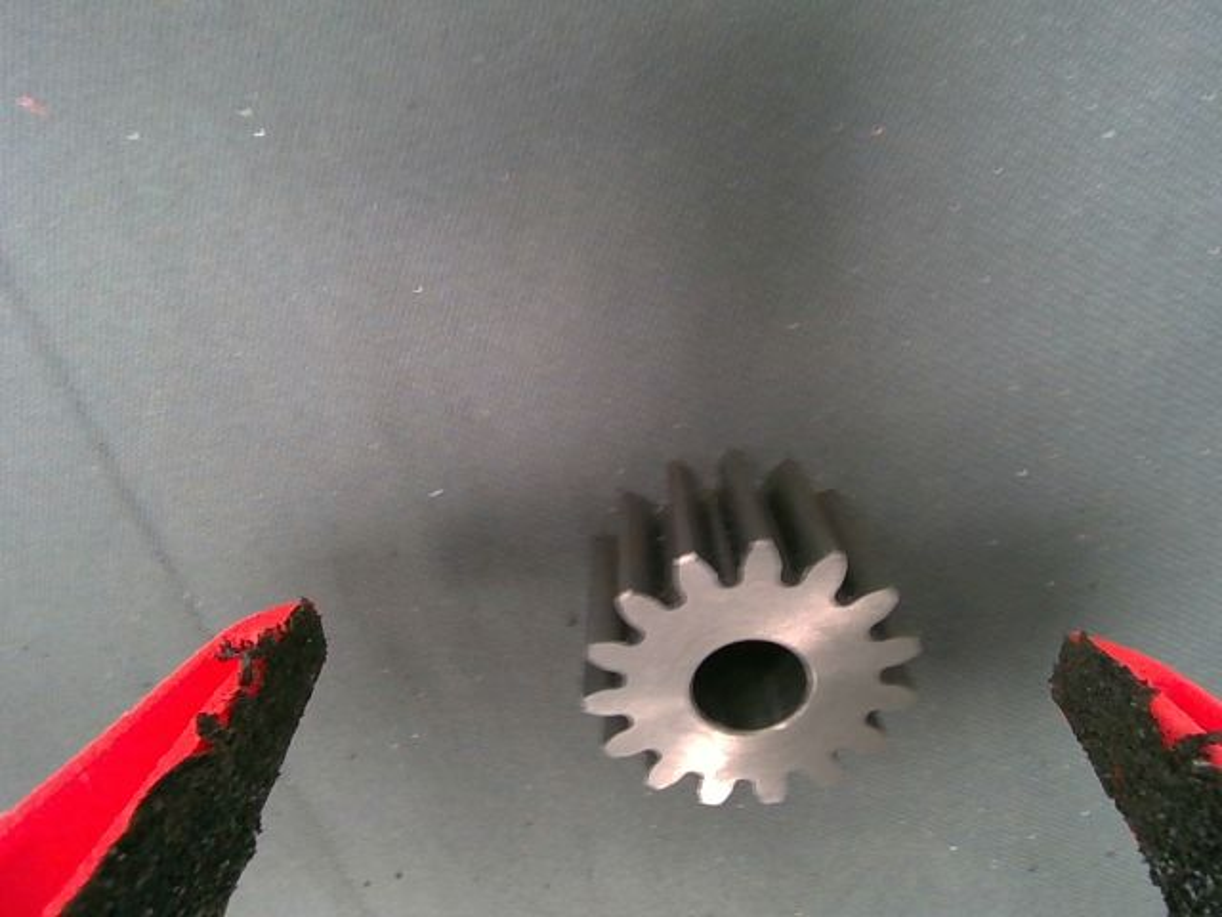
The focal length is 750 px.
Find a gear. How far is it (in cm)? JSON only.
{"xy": [749, 673], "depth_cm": 10.1}
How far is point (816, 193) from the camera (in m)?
0.090
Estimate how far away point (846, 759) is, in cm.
13.2
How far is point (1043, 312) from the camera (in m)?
0.097
